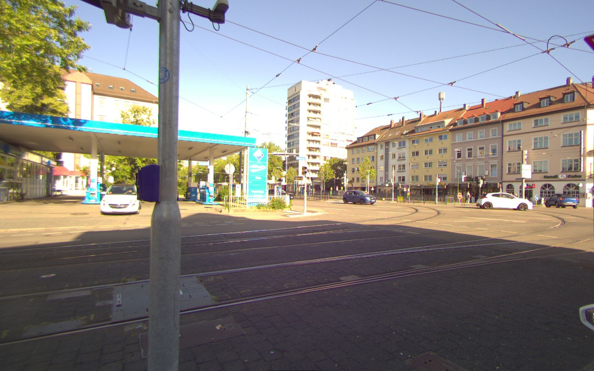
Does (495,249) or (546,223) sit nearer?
(495,249)

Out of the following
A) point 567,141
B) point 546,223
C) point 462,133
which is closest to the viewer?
point 546,223

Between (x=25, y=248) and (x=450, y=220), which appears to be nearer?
(x=25, y=248)

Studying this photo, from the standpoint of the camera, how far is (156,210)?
1691 centimetres

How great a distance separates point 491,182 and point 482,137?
8605 millimetres

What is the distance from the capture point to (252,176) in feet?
64.7

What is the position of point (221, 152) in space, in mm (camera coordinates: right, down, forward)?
(-7857, -3414, 30799)

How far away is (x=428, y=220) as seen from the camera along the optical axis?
1332 cm

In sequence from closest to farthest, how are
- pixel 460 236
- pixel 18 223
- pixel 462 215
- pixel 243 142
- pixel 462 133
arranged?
1. pixel 460 236
2. pixel 18 223
3. pixel 462 215
4. pixel 243 142
5. pixel 462 133

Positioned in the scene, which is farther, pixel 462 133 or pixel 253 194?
pixel 462 133

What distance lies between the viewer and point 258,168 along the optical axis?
1992 centimetres

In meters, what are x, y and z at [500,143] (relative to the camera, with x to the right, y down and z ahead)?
(36.29, -7.74, 55.00)

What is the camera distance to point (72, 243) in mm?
7129

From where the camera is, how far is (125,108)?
55775 millimetres

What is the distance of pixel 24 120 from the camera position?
678 inches

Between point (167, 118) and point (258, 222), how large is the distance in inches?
421

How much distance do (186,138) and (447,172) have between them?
57.4 metres

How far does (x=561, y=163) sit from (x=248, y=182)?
5251 centimetres

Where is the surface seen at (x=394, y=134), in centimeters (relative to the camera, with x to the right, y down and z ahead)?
(2380, -1271, 7614)

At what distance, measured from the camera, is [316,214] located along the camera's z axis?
16.9m

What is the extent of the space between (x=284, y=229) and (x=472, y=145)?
60766 millimetres

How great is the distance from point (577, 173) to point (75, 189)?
236 ft

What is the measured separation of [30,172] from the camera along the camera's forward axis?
28.6 metres
